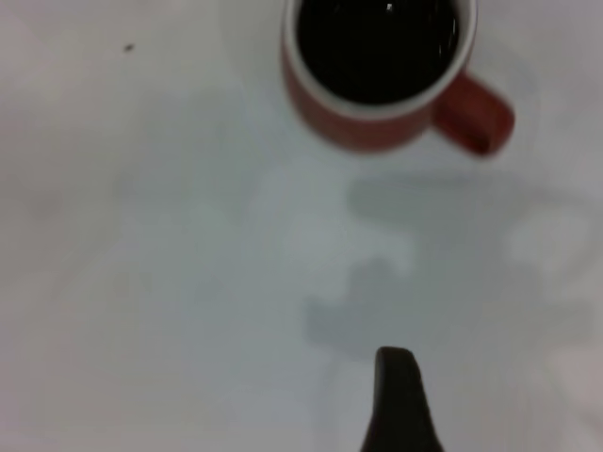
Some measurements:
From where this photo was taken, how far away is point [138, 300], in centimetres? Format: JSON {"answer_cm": 34.3}
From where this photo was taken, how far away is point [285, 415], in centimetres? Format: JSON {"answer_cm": 34.0}
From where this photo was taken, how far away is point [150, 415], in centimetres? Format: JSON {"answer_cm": 34.2}
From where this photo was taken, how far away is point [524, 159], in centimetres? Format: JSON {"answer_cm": 33.8}
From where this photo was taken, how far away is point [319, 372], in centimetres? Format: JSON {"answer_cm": 34.0}
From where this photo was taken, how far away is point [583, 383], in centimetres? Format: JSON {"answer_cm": 33.5}
